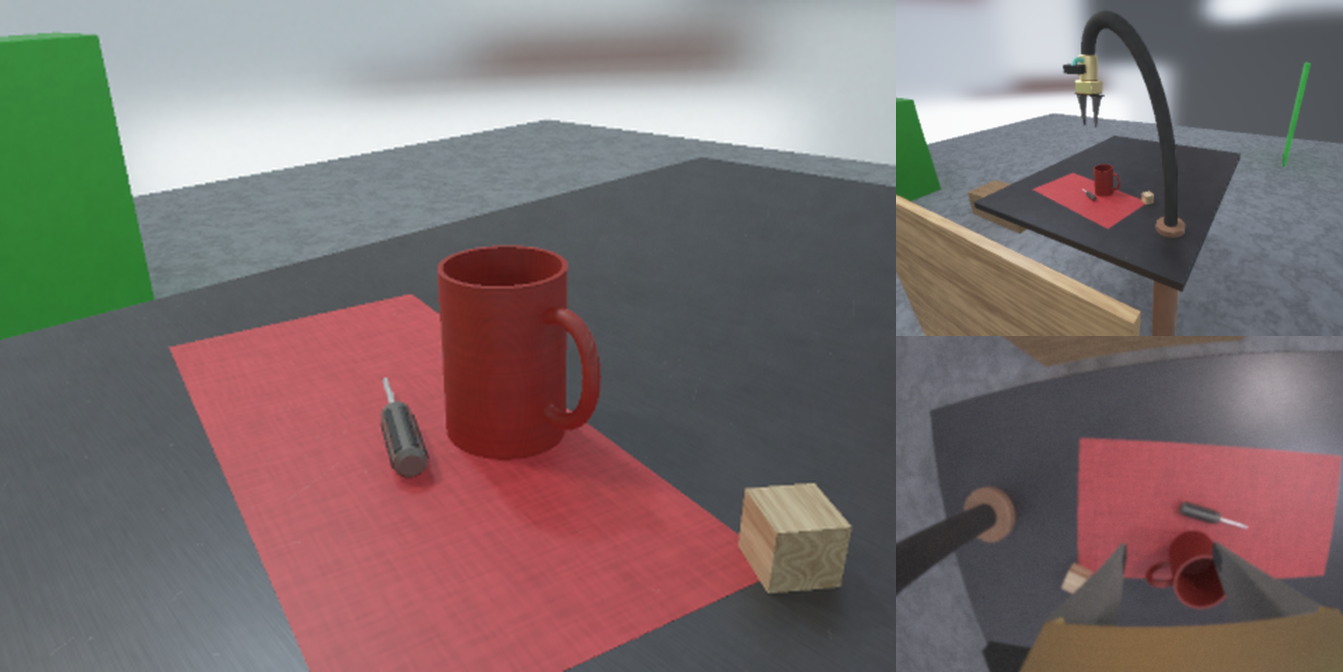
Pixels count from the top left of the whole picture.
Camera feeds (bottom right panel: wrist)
Operator: Which is farther away in this picture, point column 922, row 516 or the screwdriver located at column 1203, row 514?
Robot: point column 922, row 516
Operator: Which is farther away in this picture, the mug located at column 1195, row 574 or point column 945, row 352?
Robot: point column 945, row 352
Operator: is the block located at column 1076, row 577 closer than 50 inches to the camera
Robot: yes
Operator: Calculate the distance from the block located at column 1076, row 577 to the screwdriver located at column 1203, row 514. Round it.
Robot: 8 inches
Operator: I'd like the distance from the camera to point column 1274, row 414. Round it.
Robot: 17 inches
